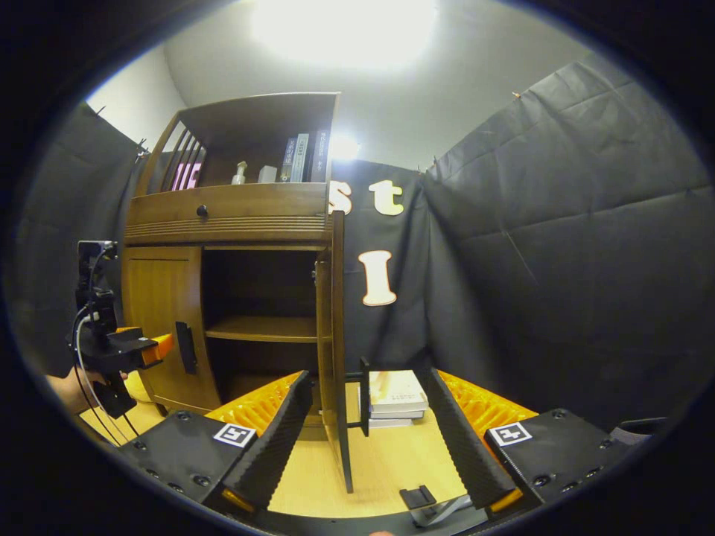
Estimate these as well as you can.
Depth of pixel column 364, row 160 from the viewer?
~143.6 cm
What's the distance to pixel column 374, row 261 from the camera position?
~119.5 cm
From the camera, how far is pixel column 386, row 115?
~140.5 cm
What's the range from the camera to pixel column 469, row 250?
~87.9 cm
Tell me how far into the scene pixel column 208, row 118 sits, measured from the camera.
~57.3 cm
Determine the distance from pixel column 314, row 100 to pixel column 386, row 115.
~111.2 cm
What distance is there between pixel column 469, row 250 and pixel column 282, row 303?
~74.0 cm
